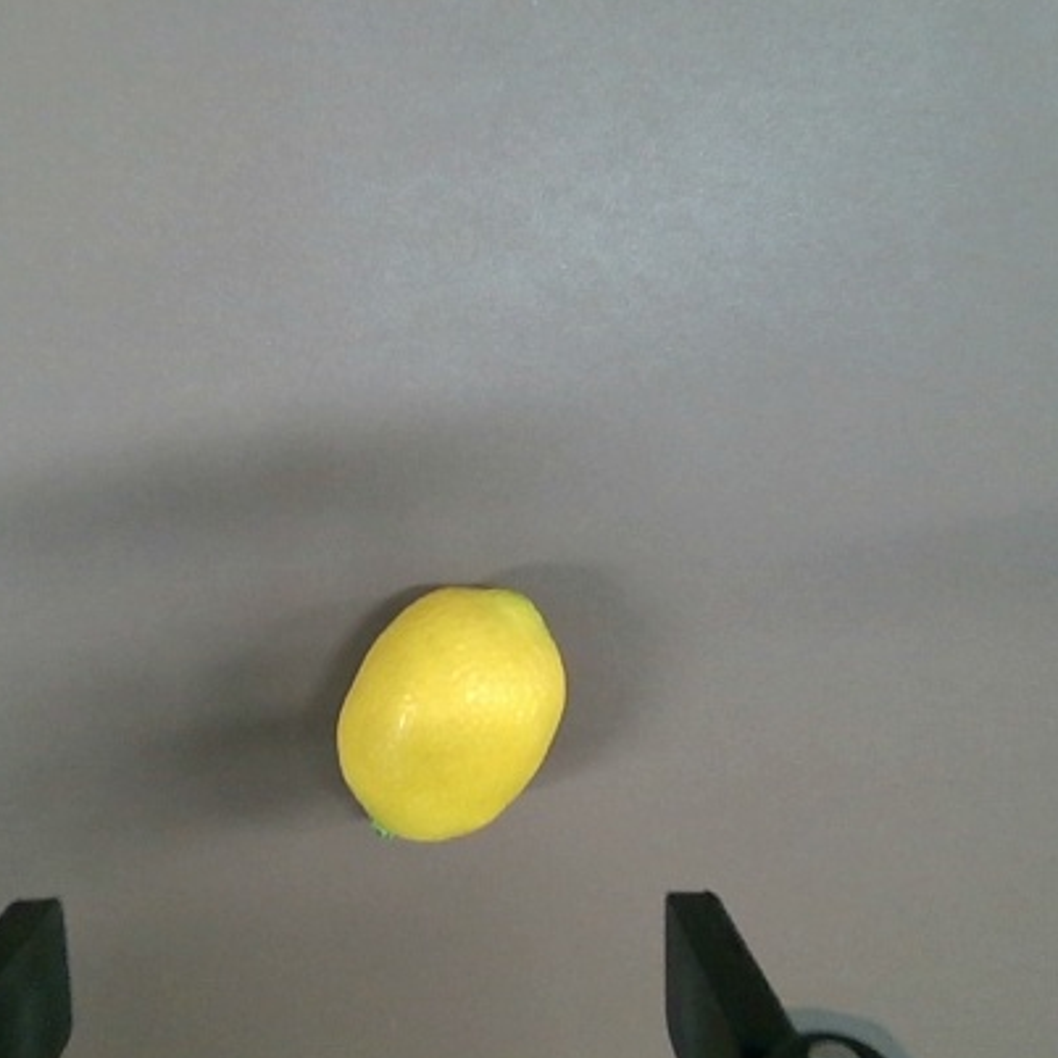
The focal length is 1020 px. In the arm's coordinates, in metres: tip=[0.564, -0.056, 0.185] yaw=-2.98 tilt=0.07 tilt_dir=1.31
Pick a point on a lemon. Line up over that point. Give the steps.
Lemon: pixel (448, 719)
Going straight down, the gripper lands at: (408, 652)
Gap right in the picture ≈ 0.012 m
Gap up in the picture ≈ -0.018 m
Picture right, in the arm's axes = (cos(yaw), sin(yaw)) = (cos(-2.98), sin(-2.98)) = (-0.987, -0.161)
Picture up, in the arm's axes = (-sin(yaw), cos(yaw)) = (0.161, -0.987)
Move = gap right × picture right + gap up × picture up = 0.012 × (-0.987, -0.161) + (-0.018) × (0.161, -0.987) = (-0.015, 0.016) m
New position = tip + move = (0.564, -0.056) + (-0.015, 0.016) = (0.549, -0.040) m
Distance to move = √((-0.015)² + 0.016²) = 0.022 m
Lined up already (within 0.02 m)? 0.022 ≥ 0.02, so no
